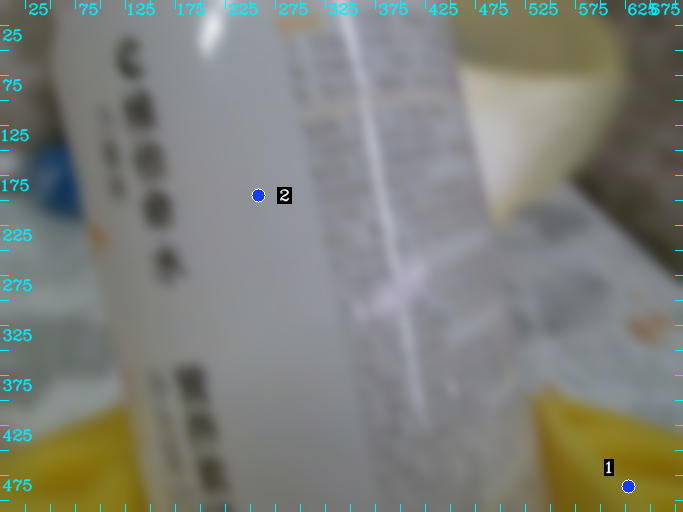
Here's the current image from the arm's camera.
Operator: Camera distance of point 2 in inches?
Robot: 2.4in
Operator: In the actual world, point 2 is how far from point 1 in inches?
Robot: 2.3in
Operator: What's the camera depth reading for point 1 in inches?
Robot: 2.4in
